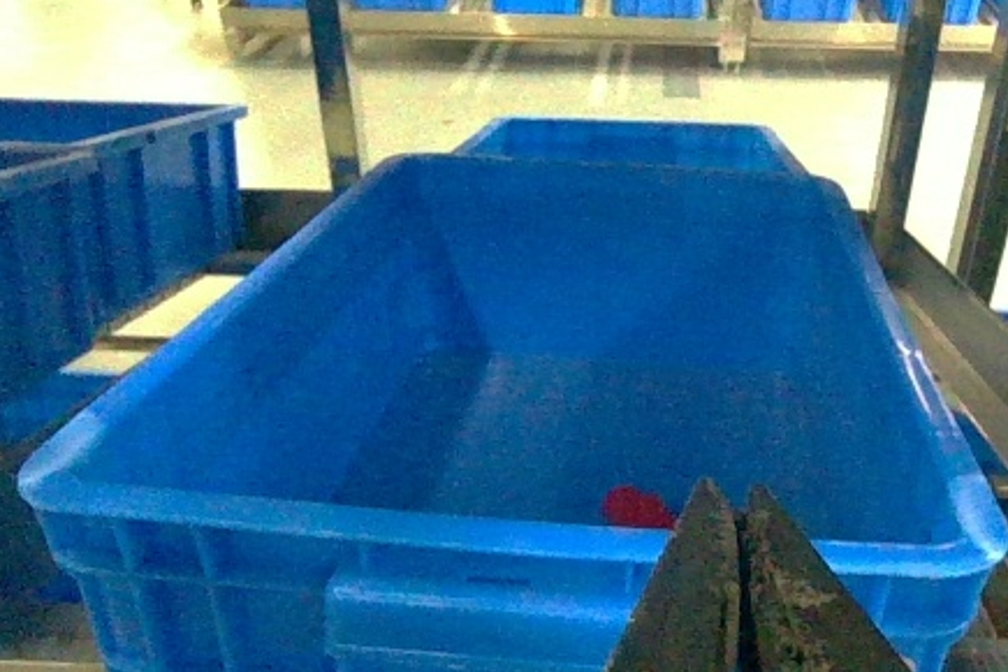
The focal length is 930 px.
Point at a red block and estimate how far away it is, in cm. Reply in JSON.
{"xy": [633, 508], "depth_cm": 51.6}
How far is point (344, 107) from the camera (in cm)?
107.0
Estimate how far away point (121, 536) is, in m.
0.285
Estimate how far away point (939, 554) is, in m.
0.276
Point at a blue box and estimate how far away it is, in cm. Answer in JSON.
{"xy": [230, 422], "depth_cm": 41.5}
